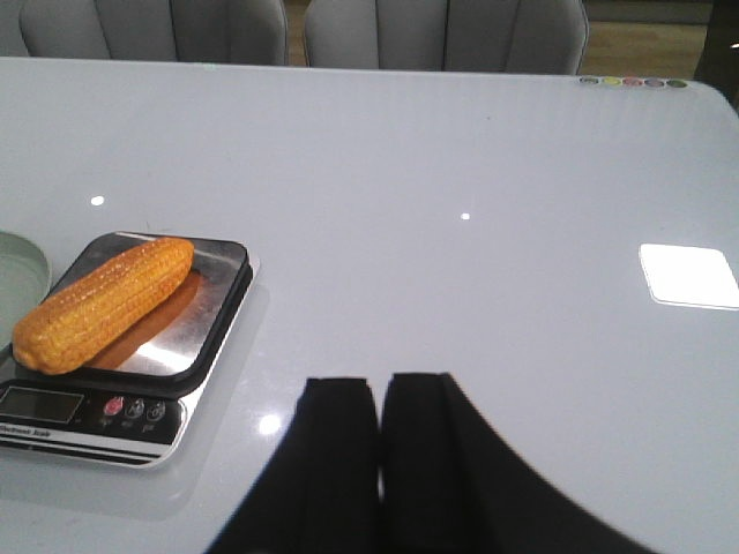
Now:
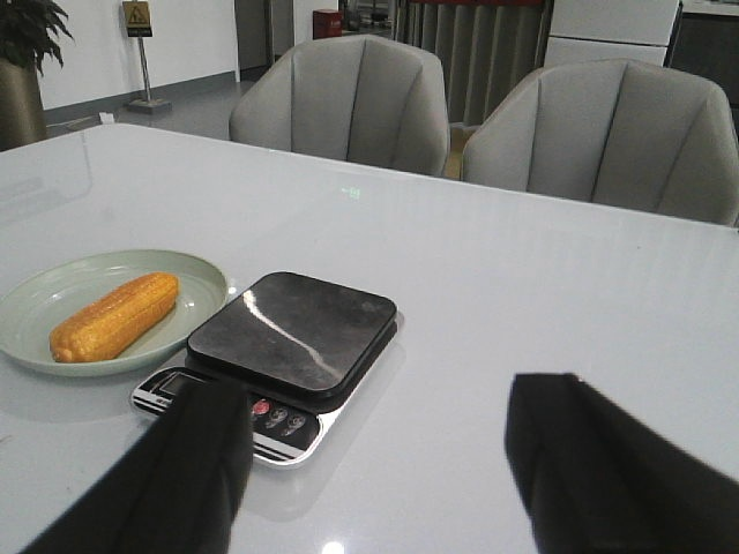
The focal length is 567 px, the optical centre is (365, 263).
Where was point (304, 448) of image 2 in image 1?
[169, 441]
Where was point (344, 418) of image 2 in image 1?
[212, 386]
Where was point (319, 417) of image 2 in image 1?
[180, 401]
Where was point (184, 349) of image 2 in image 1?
[9, 358]
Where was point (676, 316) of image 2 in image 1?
[524, 191]
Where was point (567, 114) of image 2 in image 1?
out of view
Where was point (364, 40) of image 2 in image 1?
out of view
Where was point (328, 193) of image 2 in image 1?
[156, 107]
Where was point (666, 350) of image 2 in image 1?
[517, 231]
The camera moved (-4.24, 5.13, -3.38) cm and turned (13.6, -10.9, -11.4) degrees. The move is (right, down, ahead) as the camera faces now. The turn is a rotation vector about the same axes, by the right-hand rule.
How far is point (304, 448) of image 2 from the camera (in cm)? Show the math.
Match in image 1: (169, 441)
Lens distortion: small
Without the rotation = (169, 441) rotated by (-13.6, 10.9, 11.4) degrees = (224, 553)
Shift in y = 553 - 448 = 105 px
Pixels from centre = 553 - 263 = 290 px
Depth = (focal length * move down - pixels from centre * move ahead) / shift = (567 * 5.13 - 290 * (-3.38)) / 105 = (2908.71 - (-980.2)) / 105 = 3888.91 / 105 = 37.0 cm
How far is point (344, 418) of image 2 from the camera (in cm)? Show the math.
Match in image 1: (212, 386)
Lens distortion: small
Without the rotation = (212, 386) rotated by (-13.6, 10.9, 11.4) degrees = (280, 505)
Shift in y = 505 - 418 = 87 px
Pixels from centre = 505 - 263 = 242 px
Depth = (focal length * move down - pixels from centre * move ahead) / shift = (567 * 5.13 - 242 * (-3.38)) / 87 = (2908.71 - (-817.96)) / 87 = 3726.67 / 87 = 42.8 cm
